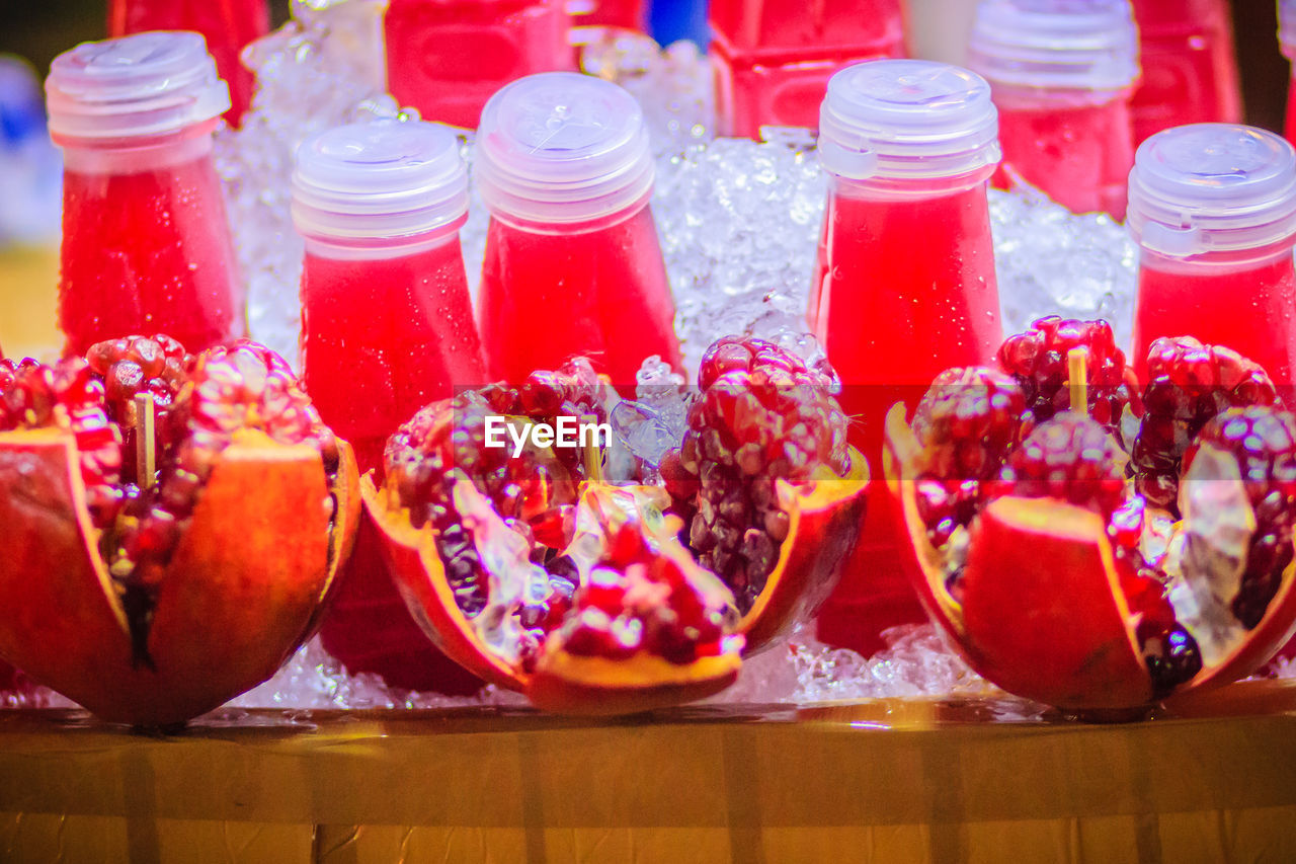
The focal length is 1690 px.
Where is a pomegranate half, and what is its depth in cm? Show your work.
Pixel: (619, 549)
Edges: (393, 568), (864, 498)
Apparent size = sqrt((864 - 393)**2 + (568 - 498)**2) = 476 px
Real size ~ 10.0 cm
Depth = focal length * real size / apparent size = 1690 * 10.0 / 476 = 35.5 cm
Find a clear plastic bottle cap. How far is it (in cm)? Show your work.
Pixel: (134, 87)
Edges: (46, 98), (218, 75)
Apparent size = sqrt((218 - 46)**2 + (98 - 75)**2) = 174 px
Real size ~ 4.4 cm
Depth = focal length * real size / apparent size = 1690 * 4.4 / 174 = 42.7 cm
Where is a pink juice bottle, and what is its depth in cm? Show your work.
Pixel: (902, 278)
Edges: (866, 651), (917, 60)
Apparent size = sqrt((917 - 866)**2 + (651 - 60)**2) = 593 px
Real size ~ 14.3 cm
Depth = focal length * real size / apparent size = 1690 * 14.3 / 593 = 40.8 cm
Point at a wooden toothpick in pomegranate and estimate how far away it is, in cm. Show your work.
Pixel: (146, 440)
Edges: (144, 393), (147, 488)
Apparent size = sqrt((147 - 144)**2 + (488 - 393)**2) = 95 px
Real size ~ 2.0 cm
Depth = focal length * real size / apparent size = 1690 * 2.0 / 95 = 35.6 cm
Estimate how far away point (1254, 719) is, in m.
0.360
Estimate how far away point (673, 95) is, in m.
0.556
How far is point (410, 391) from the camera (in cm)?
40.6
